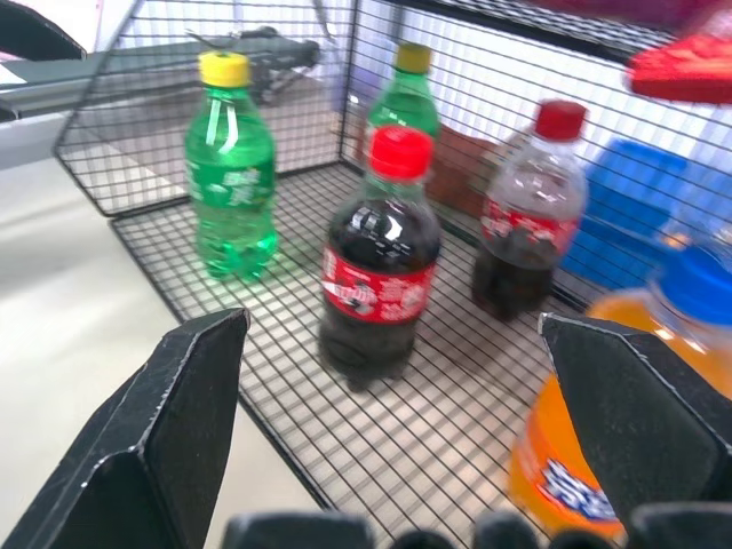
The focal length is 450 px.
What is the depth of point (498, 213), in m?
0.326
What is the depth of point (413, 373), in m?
0.311
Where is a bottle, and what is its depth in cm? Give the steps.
Position in the image: (230, 143)
Edge pixels: (227, 52), (233, 274)
Span in pixels = √((233 − 227)² + (274 − 52)²) = 222 px
Real span ≈ 16.4 cm
Depth = focal length × real span ÷ span in pixels = 450 × 16.4 ÷ 222 = 33.2 cm
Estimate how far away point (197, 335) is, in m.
0.078
